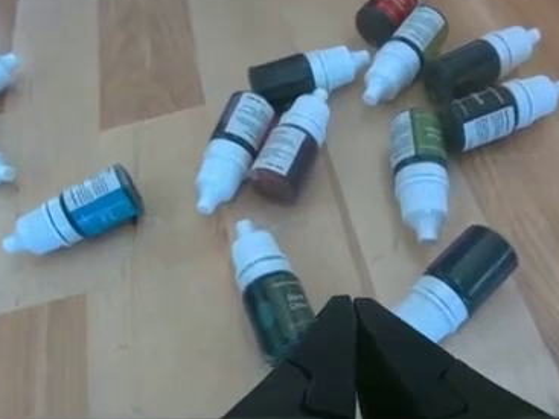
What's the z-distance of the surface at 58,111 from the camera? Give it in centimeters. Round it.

22 cm

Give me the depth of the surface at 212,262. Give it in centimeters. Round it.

17 cm

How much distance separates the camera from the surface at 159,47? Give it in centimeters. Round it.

24 cm

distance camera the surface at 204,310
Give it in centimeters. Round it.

16 cm

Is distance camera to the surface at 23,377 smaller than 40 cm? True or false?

True

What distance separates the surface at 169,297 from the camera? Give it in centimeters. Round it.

17 cm

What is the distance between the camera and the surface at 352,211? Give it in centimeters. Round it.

18 cm

